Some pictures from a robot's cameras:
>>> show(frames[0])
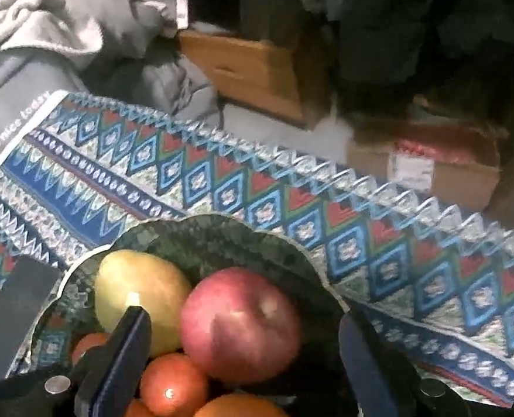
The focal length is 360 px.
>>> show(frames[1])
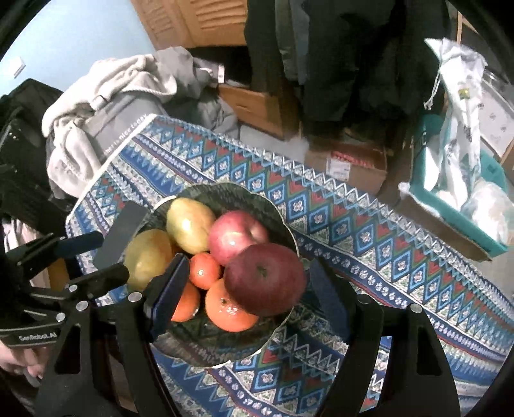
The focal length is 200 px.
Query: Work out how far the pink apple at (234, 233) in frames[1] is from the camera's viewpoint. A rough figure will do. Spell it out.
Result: Twenty-one centimetres
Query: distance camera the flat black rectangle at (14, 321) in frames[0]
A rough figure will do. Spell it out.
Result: Twenty-eight centimetres
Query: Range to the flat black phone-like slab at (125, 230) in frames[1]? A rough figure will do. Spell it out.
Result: Thirty-two centimetres
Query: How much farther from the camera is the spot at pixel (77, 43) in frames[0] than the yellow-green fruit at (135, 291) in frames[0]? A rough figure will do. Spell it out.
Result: Twenty-seven centimetres
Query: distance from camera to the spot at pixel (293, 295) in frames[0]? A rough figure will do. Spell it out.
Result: Twenty-two centimetres
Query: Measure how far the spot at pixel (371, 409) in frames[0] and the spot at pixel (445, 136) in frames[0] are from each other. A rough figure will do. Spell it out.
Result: Sixty-three centimetres
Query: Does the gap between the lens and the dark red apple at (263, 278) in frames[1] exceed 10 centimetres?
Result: Yes
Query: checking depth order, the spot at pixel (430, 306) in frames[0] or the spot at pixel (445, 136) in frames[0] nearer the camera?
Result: The spot at pixel (430, 306) in frames[0]
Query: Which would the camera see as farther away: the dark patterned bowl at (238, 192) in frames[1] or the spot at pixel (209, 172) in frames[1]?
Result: The spot at pixel (209, 172) in frames[1]
